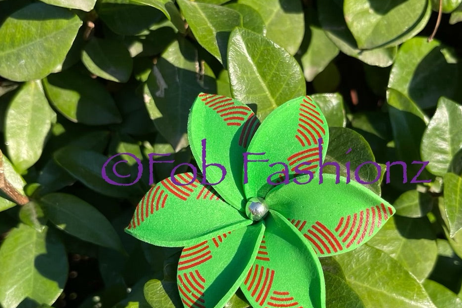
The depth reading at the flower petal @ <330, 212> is 29.6 cm.
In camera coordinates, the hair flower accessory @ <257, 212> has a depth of 30.4 cm.
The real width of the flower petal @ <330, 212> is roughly 2.9 cm.
